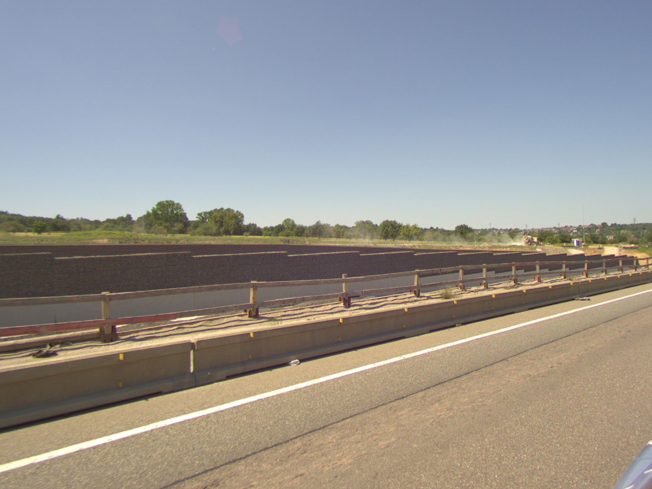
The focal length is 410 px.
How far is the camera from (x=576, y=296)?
464 inches

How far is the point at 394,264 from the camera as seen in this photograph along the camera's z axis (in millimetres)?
51826

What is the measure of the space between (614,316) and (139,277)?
32.5 meters

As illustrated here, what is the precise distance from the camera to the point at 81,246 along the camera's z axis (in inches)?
2775

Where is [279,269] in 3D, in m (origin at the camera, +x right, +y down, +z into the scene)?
(-4.67, 2.38, 41.27)

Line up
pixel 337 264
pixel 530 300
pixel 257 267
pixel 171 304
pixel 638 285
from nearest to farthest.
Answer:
pixel 530 300 → pixel 638 285 → pixel 171 304 → pixel 257 267 → pixel 337 264

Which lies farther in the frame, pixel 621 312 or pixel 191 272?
pixel 191 272

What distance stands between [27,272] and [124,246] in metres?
48.9

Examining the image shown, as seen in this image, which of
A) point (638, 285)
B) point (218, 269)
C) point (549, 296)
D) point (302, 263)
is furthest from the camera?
point (302, 263)

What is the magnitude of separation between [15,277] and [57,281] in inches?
95.0

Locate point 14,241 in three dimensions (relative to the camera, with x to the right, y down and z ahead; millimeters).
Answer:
(-53914, -480, 71774)

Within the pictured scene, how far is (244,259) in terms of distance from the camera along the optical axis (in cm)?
3891

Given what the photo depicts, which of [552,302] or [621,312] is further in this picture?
[552,302]

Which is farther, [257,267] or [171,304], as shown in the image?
[257,267]

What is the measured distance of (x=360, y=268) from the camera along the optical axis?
48.1 m

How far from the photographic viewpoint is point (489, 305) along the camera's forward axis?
890 centimetres

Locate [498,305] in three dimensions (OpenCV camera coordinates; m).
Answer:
(3.88, 1.31, 9.16)

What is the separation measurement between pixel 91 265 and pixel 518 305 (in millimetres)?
30935

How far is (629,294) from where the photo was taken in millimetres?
12338

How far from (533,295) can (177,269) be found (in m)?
30.6

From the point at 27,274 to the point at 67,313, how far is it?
3.68m

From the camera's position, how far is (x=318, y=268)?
145 feet

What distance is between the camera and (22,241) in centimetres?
7260
